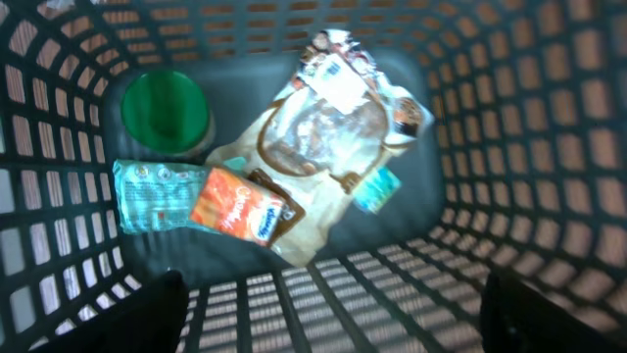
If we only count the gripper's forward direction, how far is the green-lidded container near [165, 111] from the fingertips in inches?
7.1 inches

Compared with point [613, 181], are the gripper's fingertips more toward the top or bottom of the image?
bottom

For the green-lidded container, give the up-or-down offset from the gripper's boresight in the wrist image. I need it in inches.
up: 0.3 inches

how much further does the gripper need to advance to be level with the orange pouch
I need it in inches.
6.5 inches

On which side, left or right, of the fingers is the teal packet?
left

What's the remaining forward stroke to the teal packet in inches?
7.4 inches

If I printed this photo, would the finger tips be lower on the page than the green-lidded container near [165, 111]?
yes

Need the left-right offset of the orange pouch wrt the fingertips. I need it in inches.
left: 2.7 inches

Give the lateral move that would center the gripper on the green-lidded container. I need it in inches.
left: 4.7 inches

